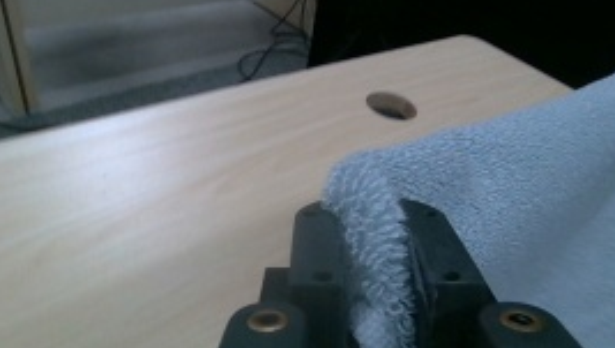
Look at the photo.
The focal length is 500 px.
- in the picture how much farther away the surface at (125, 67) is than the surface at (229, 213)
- about 53.1 in
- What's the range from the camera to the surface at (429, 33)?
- about 50.8 in
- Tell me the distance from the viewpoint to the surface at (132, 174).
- about 13.4 in
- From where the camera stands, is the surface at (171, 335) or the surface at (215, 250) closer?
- the surface at (171, 335)
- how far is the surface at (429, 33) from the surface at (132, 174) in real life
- about 43.3 in
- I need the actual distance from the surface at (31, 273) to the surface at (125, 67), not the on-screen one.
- about 60.3 in
